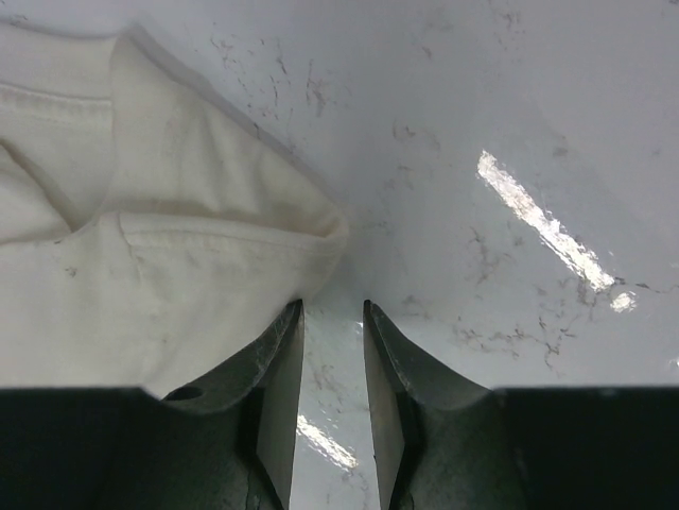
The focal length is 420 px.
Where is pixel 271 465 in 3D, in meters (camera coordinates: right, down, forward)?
(-0.012, 0.038, 0.075)

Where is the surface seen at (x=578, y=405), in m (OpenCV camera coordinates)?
(0.019, 0.012, 0.033)

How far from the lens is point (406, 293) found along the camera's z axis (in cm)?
14.8

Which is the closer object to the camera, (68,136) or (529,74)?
(529,74)

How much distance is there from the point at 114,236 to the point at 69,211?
23mm

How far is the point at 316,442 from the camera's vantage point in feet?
0.584

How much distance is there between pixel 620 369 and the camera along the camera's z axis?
0.464ft

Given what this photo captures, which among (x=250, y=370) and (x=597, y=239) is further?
(x=597, y=239)

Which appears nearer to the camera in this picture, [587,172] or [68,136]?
[587,172]

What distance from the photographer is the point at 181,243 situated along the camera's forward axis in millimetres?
151

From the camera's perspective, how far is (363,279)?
0.490 feet

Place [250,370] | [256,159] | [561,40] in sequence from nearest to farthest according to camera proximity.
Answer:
[250,370] → [561,40] → [256,159]

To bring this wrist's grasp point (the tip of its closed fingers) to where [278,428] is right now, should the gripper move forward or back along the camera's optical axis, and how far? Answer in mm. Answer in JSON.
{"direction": "back", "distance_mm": 65}

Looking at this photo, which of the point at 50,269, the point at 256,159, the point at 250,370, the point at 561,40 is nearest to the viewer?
the point at 250,370

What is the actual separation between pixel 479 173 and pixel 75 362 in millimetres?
183

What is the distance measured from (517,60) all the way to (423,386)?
0.097 meters

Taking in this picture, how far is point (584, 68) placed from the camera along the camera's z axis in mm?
116

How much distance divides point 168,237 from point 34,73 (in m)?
0.075

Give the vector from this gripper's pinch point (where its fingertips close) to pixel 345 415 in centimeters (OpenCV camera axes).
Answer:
(0.5, 4.5, 2.1)

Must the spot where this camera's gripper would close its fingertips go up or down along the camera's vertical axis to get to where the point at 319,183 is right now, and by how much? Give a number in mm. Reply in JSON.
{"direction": "up", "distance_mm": 45}

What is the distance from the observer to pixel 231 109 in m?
0.139

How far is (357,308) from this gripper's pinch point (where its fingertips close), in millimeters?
10

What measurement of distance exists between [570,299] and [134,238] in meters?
0.155

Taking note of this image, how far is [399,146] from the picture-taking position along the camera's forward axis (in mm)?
132

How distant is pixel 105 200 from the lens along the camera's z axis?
0.507ft

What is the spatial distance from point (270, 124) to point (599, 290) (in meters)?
0.121

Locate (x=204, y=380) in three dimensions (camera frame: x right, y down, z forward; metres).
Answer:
(-0.026, 0.025, 0.082)
